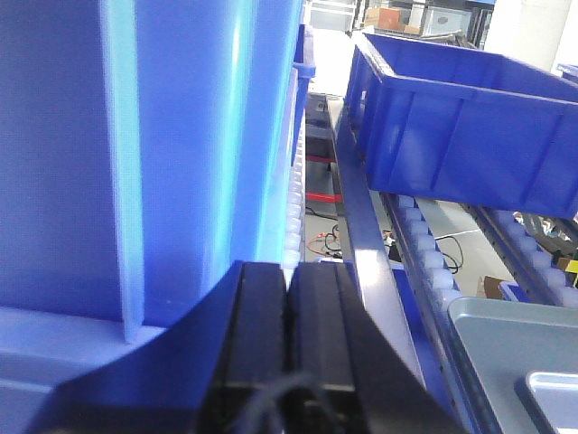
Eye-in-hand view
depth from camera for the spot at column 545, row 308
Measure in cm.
43.9 centimetres.
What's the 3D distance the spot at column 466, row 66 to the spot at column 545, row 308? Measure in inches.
28.0 inches.
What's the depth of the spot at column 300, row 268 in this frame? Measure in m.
0.107 metres.
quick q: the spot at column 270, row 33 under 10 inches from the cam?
Yes.
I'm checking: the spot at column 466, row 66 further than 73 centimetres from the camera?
Yes.
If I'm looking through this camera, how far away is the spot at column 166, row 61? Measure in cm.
13.1 centimetres.
